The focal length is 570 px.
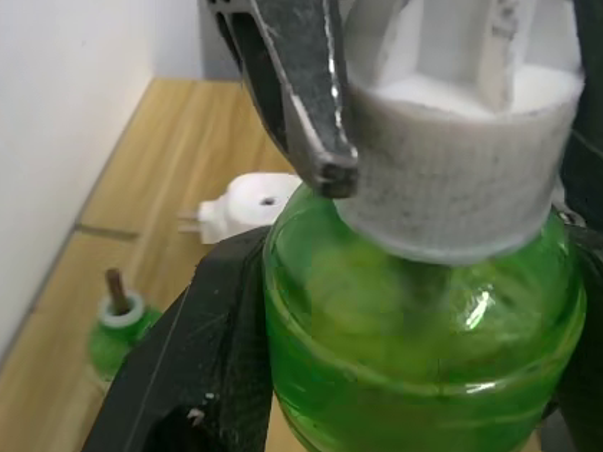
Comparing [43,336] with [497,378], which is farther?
[43,336]

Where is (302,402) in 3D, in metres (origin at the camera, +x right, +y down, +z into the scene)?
(0.000, 0.022, 0.072)

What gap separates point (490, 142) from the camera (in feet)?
0.176

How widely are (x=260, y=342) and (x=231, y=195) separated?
12.27 inches

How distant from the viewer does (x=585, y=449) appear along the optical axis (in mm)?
70

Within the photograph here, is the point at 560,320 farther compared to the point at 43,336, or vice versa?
the point at 43,336

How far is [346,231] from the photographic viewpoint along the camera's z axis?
0.206 ft

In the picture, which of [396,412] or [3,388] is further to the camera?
[3,388]

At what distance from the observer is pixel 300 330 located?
0.066 m

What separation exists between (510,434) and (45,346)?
33.8 cm

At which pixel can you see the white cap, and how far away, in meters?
(465, 161), 0.055 meters

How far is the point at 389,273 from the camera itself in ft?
0.200

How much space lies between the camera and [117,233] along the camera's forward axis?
16.79 inches

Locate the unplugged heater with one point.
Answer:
[257,203]

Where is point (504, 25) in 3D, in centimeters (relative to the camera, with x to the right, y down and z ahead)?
(1.9, -1.9, 5.1)

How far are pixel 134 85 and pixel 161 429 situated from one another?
49.7cm

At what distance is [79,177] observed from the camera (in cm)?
41.8

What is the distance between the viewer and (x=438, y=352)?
0.061 metres

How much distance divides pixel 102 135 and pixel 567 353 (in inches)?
17.43
